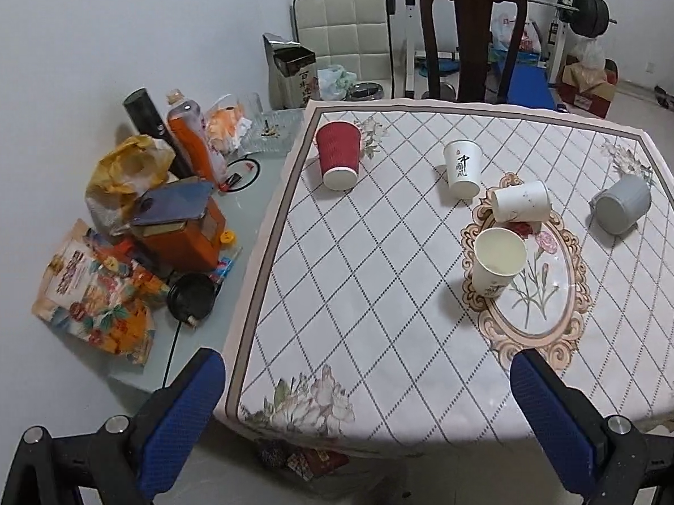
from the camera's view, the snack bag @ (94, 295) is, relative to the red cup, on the left.
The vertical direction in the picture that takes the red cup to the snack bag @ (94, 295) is down.
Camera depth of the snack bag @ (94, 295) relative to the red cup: closer.
